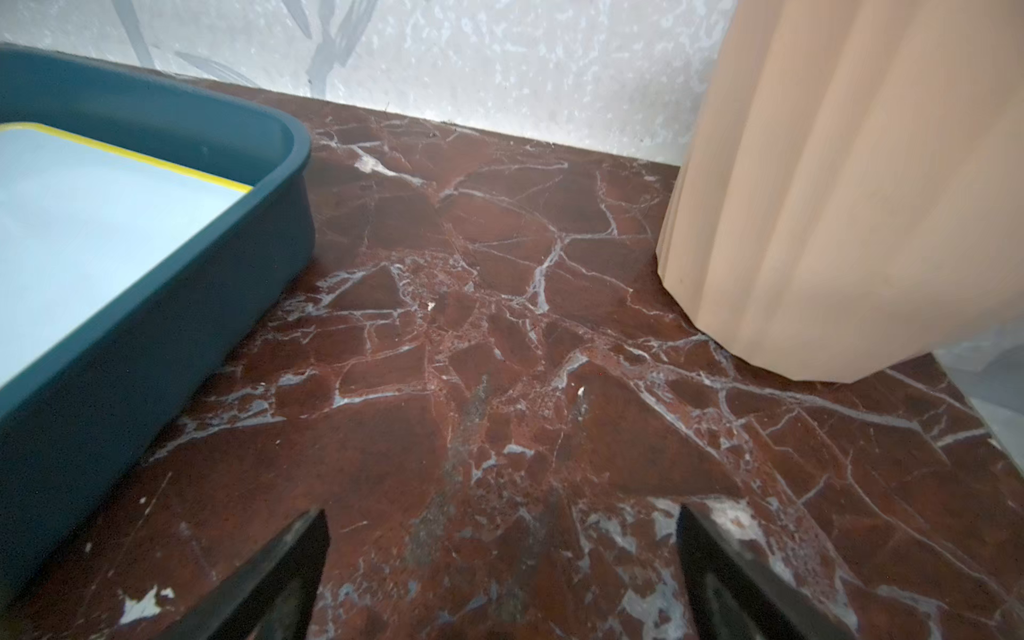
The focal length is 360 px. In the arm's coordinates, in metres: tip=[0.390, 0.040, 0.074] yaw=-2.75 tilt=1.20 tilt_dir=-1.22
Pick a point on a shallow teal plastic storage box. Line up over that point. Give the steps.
Shallow teal plastic storage box: at (87, 405)
Spot straight below the gripper: (485, 576)
Offset right in the picture ~ -0.136 m
Offset up in the picture ~ 0.032 m
Picture right, in the arm's axes = (cos(yaw), sin(yaw)) = (cos(-2.75), sin(-2.75)) = (-0.924, -0.382)
Picture up, in the arm's axes = (-sin(yaw), cos(yaw)) = (0.382, -0.924)
Move = offset right * picture right + offset up * picture up = -0.136 * (-0.924, -0.382) + 0.032 * (0.382, -0.924) = (0.138, 0.022) m
New position = tip + move = (0.390, 0.040) + (0.138, 0.022) = (0.528, 0.062) m
Distance to move = sqrt(0.138**2 + 0.022**2) = 0.140 m
Lined up before moving (within 0.02 m)? 0.140 >= 0.02, so no
